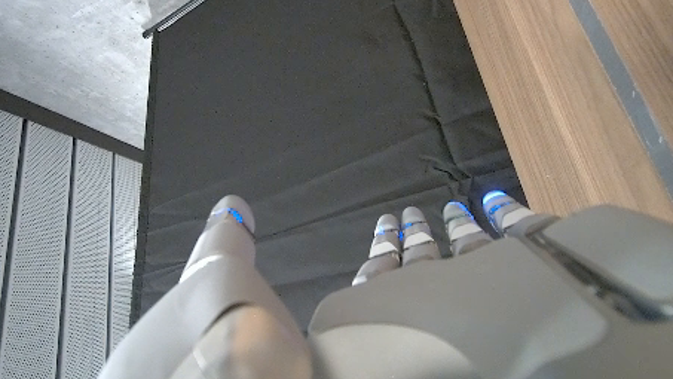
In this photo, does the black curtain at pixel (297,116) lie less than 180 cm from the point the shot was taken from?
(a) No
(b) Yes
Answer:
b
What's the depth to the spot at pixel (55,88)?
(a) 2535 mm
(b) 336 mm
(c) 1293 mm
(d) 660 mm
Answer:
c
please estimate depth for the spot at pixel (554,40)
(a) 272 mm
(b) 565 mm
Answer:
a
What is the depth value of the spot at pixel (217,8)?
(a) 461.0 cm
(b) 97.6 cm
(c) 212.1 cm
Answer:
b
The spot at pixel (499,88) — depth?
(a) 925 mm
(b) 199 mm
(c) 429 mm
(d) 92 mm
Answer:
c
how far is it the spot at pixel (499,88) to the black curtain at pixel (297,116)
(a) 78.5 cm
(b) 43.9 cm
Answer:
b
